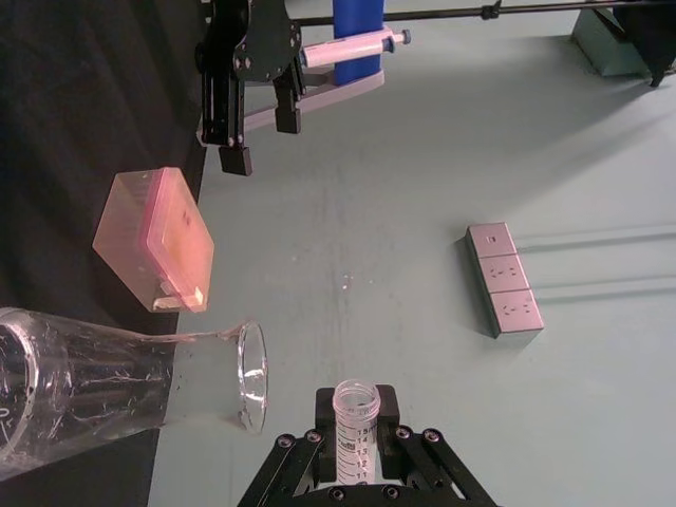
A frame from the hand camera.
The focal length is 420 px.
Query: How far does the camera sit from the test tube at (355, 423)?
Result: 14.4 centimetres
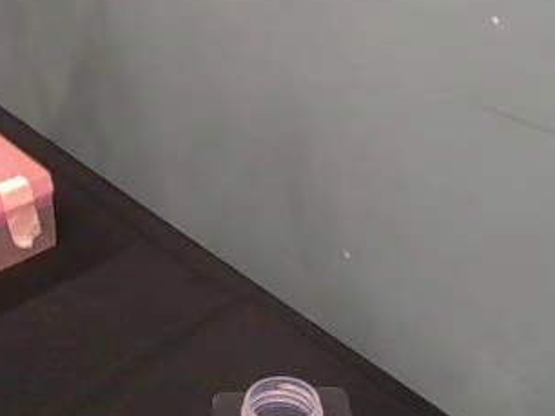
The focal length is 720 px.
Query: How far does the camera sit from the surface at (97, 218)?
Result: 48.0 centimetres
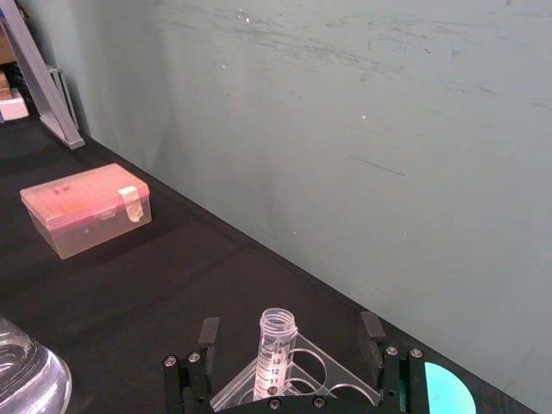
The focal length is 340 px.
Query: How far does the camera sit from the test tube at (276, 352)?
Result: 17.7 centimetres
